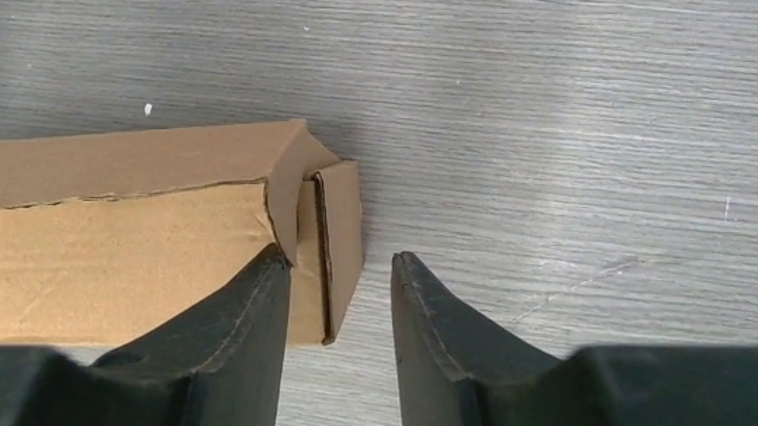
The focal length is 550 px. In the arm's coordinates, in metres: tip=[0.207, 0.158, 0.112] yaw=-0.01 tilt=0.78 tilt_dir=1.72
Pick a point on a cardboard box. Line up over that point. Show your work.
Cardboard box: pixel (73, 239)
Where the gripper would land: (376, 214)
Error right in the picture ≈ -0.079 m
Error up in the picture ≈ 0.003 m
Picture right, in the arm's axes = (cos(yaw), sin(yaw)) = (cos(-0.01), sin(-0.01)) = (1.000, -0.010)
Picture up, in the arm's axes = (-sin(yaw), cos(yaw)) = (0.010, 1.000)
Move = error right × picture right + error up × picture up = -0.079 × (1.000, -0.010) + 0.003 × (0.010, 1.000) = (-0.079, 0.004) m
Target = tip + move = (0.207, 0.158) + (-0.079, 0.004) = (0.128, 0.162) m
Distance to move = √((-0.079)² + 0.004²) = 0.079 m
Lined up already (within 0.02 m)? 0.079 ≥ 0.02, so no
